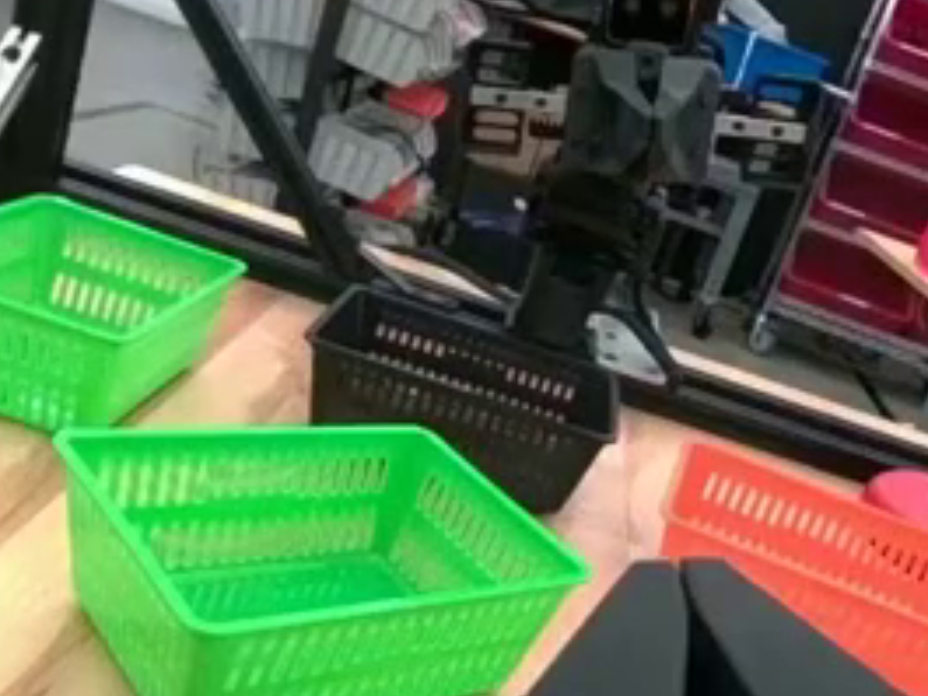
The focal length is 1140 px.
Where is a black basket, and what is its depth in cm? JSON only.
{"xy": [397, 372], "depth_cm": 52.3}
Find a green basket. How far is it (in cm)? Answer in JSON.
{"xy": [320, 578], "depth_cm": 43.4}
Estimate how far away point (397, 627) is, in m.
0.340
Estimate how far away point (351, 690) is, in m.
0.348
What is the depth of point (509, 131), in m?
0.588
